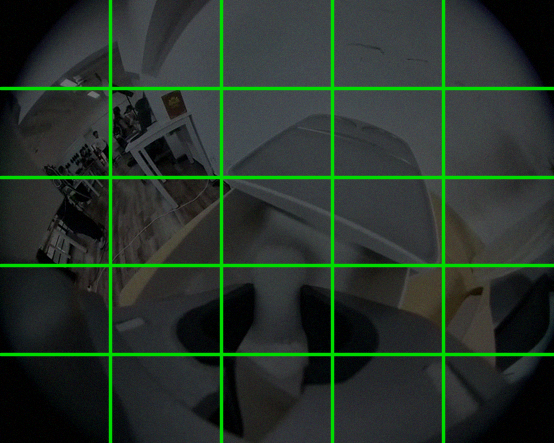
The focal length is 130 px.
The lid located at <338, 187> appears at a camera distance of 101 mm.
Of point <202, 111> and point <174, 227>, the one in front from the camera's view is point <202, 111>.
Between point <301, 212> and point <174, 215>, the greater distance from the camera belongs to point <174, 215>.
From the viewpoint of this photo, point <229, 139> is 683 mm away.
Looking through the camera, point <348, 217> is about 85 mm away.
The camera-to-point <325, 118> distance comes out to 196 mm.
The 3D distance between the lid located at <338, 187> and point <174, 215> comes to 1520 mm.
